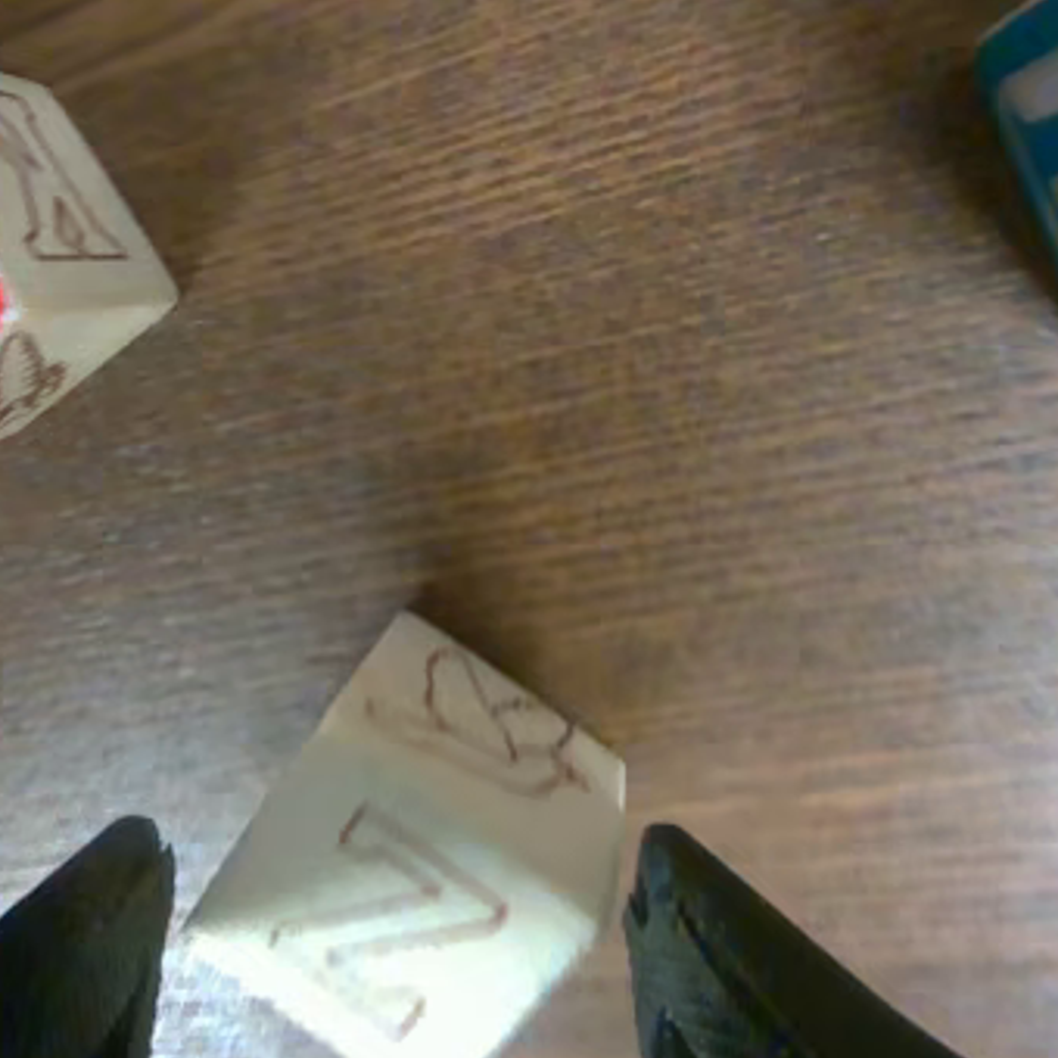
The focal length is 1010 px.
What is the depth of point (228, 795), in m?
0.129
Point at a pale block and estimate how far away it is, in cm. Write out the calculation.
Location: (406, 910)
Edge pixels: (289, 771), (571, 970)
Apparent size = √((571 - 289)² + (970 - 771)²) = 345 px
True size ≈ 3.0 cm
Depth = focal length × true size / apparent size = 1010 × 3.0 / 345 = 8.8 cm
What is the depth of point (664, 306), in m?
0.102
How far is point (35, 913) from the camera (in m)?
0.073
